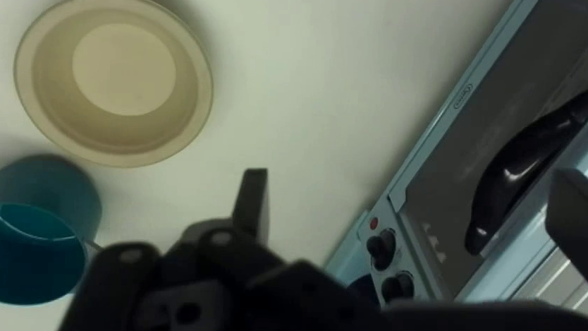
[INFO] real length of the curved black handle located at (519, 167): 11.2 cm
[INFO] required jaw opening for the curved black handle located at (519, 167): 2.9 cm
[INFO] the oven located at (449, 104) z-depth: 47.4 cm
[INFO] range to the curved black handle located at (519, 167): 32.7 cm
